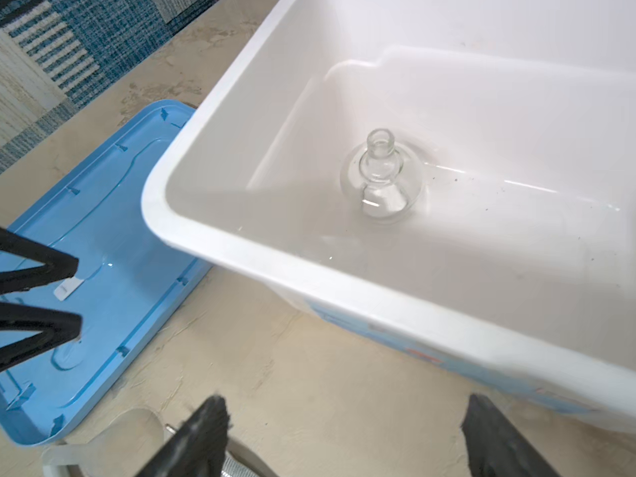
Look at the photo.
[INFO] the spot at pixel (x=205, y=66) behind the spot at pixel (x=259, y=397) (depth): 23.8 cm.
[INFO] the spot at pixel (x=135, y=423) behind the spot at pixel (x=378, y=475) (depth): 5.8 cm.
[INFO] the spot at pixel (x=136, y=265) behind the spot at pixel (x=487, y=160) (depth): 5.5 cm.
